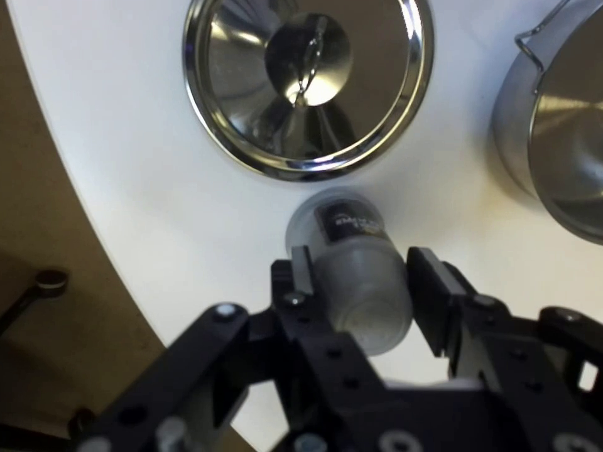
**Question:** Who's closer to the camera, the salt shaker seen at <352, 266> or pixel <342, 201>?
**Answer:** The salt shaker seen at <352, 266>

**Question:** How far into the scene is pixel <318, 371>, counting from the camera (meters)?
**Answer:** 0.092m

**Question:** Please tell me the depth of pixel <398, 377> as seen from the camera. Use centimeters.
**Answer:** 25.8cm

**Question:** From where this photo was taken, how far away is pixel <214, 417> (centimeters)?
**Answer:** 10.8cm

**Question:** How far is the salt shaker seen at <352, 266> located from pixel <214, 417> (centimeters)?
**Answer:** 7.4cm

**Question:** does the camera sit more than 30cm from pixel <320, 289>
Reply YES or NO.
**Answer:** NO

